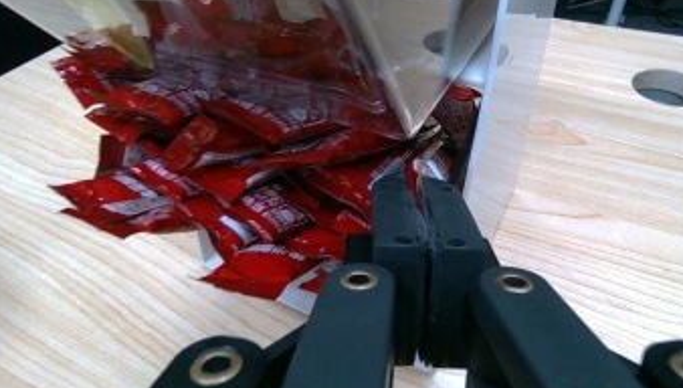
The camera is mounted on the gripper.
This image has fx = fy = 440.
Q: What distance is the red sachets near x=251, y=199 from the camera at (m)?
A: Depth: 0.136 m.
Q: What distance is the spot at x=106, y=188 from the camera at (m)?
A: Depth: 0.149 m.
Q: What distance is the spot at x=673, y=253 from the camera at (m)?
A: Depth: 0.213 m.
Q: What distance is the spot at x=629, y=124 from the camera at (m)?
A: Depth: 0.285 m.
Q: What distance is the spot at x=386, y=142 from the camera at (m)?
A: Depth: 0.116 m.
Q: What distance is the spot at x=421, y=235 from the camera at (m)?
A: Depth: 0.086 m.
